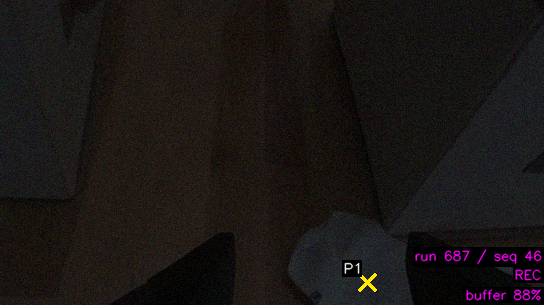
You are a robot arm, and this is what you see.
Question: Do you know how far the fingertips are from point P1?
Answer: ~18 centimetres

